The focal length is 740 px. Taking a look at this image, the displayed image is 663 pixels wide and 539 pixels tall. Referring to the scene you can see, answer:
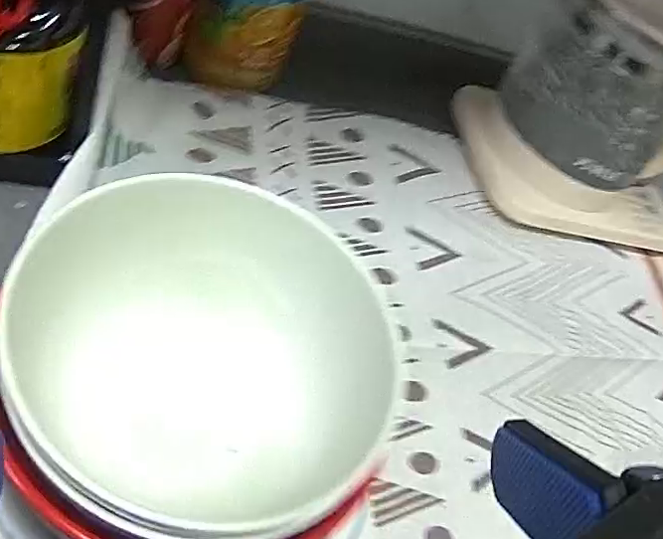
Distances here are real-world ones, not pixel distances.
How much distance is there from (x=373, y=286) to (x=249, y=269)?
0.055m

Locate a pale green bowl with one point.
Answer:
[194, 341]

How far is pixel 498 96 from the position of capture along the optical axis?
61.0cm

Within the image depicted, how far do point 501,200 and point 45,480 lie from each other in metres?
0.437

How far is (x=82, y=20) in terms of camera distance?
0.386m

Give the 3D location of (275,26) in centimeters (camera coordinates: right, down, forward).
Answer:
(-3.9, -17.9, 52.2)

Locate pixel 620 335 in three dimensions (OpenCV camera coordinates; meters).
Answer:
(0.230, 0.053, 0.554)

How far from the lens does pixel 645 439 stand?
0.495 metres

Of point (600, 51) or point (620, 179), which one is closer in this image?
point (600, 51)

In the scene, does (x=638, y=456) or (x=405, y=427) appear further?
(x=638, y=456)

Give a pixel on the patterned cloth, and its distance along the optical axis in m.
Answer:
[557, 303], 0.546 m

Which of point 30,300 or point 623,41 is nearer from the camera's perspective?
point 30,300

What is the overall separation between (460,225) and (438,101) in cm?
14.5

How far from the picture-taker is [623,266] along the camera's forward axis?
61.4 cm

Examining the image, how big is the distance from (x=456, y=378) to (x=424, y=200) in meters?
0.158

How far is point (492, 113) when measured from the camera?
61.0 centimetres

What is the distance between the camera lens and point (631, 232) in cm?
61.4

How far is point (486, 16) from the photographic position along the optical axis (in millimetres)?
663

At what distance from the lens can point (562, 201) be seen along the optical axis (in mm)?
586
